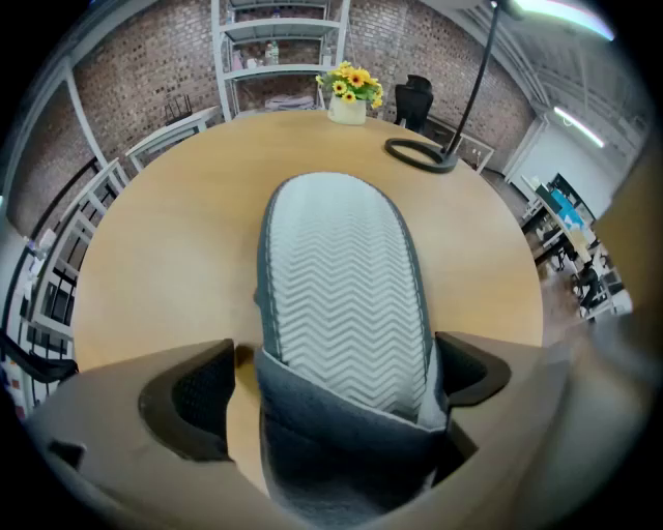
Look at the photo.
> How far does point column 459, row 357 lie from the point of view of this shot in meters?
0.06
